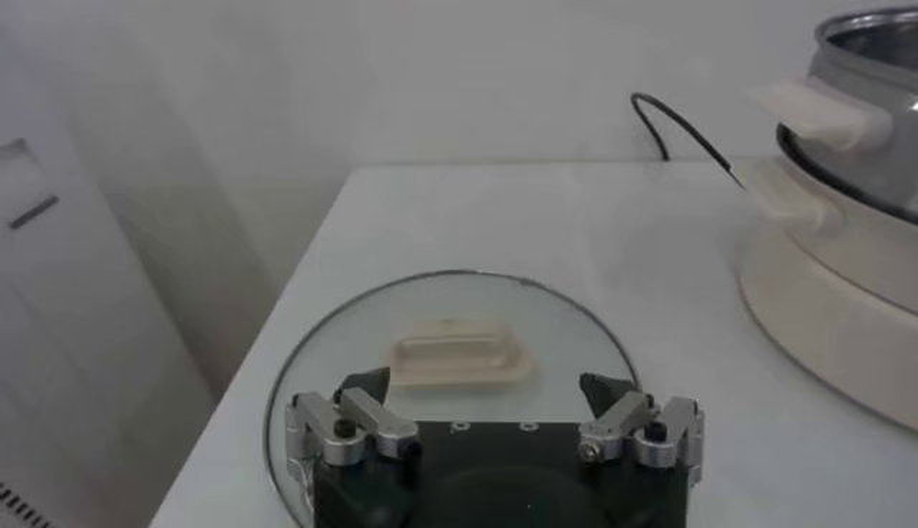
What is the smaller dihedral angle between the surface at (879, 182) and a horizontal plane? approx. 90°
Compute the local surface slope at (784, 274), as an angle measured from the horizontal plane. approx. 88°
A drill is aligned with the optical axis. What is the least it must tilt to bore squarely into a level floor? approx. 53°
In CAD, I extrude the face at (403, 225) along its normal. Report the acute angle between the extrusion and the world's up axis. approx. 0°
